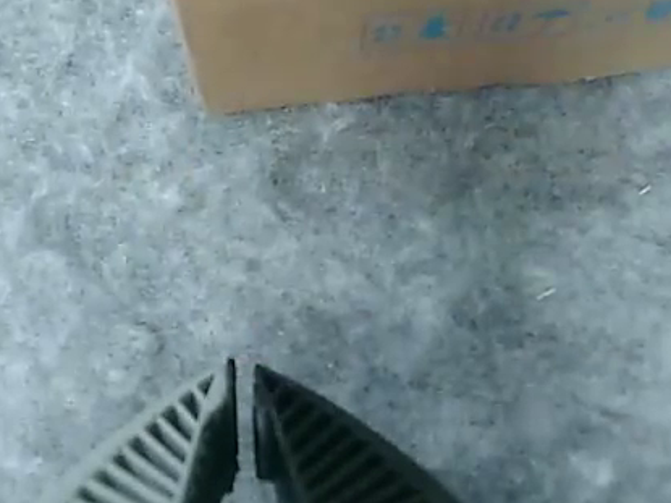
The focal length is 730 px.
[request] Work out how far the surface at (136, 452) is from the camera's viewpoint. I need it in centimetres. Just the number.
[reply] 11
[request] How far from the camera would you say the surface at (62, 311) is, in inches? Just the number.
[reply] 6
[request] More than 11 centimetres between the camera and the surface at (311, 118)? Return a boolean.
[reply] True
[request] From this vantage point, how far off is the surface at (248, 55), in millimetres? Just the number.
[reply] 158
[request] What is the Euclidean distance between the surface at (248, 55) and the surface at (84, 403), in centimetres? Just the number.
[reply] 8
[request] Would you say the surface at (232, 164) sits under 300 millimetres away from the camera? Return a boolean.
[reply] True
